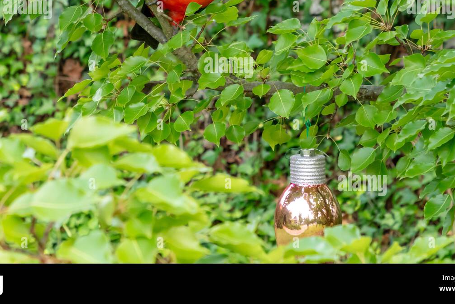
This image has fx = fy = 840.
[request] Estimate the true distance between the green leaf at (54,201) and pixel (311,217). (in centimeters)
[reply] Approximately 58.2 centimeters.
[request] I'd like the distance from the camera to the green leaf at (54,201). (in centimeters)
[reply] Approximately 75.8 centimeters.
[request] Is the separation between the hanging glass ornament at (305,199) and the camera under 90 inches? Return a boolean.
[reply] True
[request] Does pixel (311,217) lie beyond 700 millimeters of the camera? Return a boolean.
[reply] True
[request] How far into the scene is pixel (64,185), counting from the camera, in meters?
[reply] Approximately 0.762 meters.
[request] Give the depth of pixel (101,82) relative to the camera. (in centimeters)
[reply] Approximately 136.7 centimeters.
